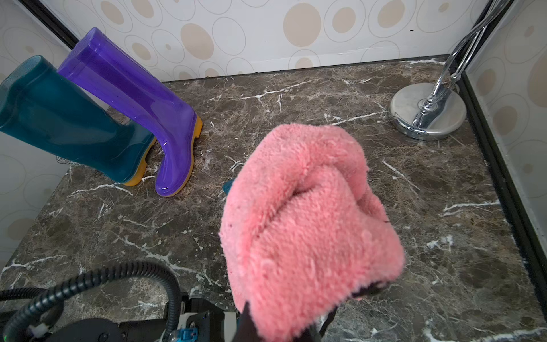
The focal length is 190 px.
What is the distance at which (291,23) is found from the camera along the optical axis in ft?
1.75

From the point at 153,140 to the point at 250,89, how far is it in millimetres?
331

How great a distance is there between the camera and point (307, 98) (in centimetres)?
53.9

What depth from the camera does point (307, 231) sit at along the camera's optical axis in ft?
0.22

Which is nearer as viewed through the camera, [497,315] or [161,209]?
[497,315]

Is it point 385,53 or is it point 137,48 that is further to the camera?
point 137,48

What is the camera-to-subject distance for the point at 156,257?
0.42 meters

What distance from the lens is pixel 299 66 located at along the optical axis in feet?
2.05

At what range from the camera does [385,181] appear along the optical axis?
1.289ft

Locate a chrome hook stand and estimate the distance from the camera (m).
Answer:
(428, 109), 0.419 m

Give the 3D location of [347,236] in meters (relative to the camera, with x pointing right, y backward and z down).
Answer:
(0.026, -0.066, 0.021)

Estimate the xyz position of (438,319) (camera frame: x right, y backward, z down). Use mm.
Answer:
(250, -287, 209)

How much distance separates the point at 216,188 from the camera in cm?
47.0

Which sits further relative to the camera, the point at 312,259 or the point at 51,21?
the point at 51,21

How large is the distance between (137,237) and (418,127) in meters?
0.68

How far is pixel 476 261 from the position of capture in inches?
12.09

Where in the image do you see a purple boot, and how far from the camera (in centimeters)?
(141, 104), 43.7 centimeters

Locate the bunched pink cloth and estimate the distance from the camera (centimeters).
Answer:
[304,225], 6.7 centimeters

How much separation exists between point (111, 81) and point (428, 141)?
0.68 metres

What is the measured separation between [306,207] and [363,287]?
3.4cm
